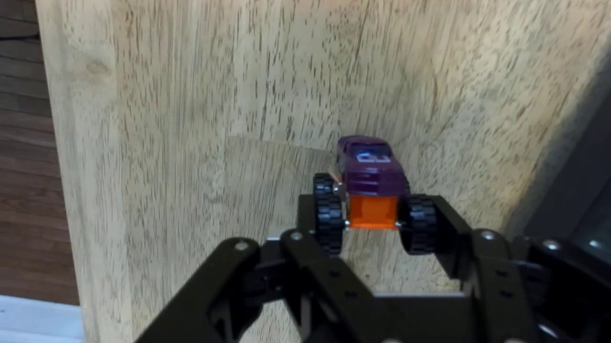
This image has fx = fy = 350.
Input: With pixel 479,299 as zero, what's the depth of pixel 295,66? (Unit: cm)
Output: ~10.6 centimetres
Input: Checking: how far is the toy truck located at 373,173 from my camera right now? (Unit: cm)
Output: ~15.7 centimetres
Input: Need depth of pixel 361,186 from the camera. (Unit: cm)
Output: ~15.7 centimetres
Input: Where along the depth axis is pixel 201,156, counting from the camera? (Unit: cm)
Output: ~21.7 centimetres
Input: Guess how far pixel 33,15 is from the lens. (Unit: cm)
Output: ~104.0 centimetres
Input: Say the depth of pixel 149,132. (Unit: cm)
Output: ~21.1 centimetres
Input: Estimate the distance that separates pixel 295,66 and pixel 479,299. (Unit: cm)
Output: ~14.8 centimetres
